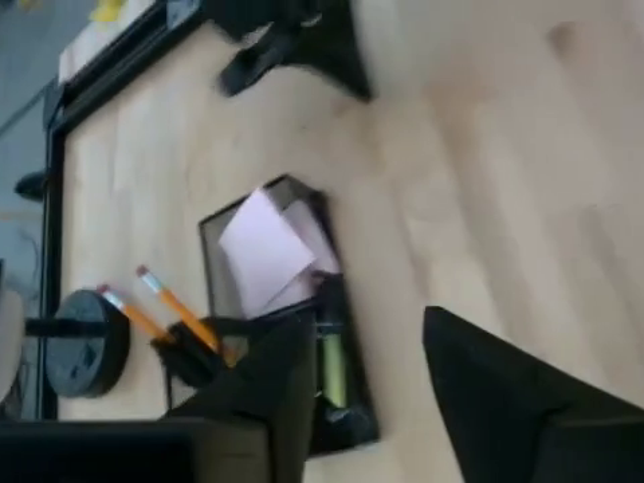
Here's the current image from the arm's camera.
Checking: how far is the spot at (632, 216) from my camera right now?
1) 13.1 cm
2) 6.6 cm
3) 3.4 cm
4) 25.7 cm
4
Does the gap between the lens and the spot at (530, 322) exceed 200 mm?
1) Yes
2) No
1
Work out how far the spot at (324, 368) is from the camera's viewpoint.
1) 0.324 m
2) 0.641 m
1
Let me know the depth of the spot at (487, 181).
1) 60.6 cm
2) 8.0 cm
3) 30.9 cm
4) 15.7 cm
3
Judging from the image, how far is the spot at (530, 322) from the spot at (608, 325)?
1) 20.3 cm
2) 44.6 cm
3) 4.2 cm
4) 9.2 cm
3
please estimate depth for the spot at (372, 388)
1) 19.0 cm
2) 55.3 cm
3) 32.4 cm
3
